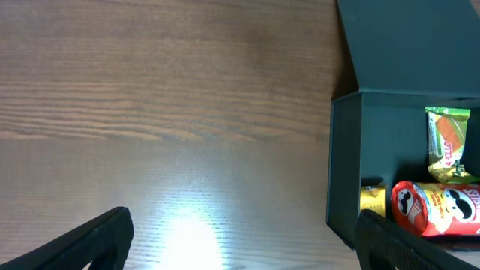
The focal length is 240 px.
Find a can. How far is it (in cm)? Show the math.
Position in the image: (439, 208)
Opposite edges: (435, 184), (435, 236)
Apparent span = 236 - 184 = 52 px
True span ≈ 6.4 cm
Distance from the camera = focal length × true span / apparent span = 240 × 6.4 / 52 = 29.5 cm
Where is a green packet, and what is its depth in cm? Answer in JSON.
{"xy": [448, 142], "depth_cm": 33.1}
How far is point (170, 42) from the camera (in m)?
0.347
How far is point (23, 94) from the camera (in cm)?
34.0
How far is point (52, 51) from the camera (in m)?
0.341
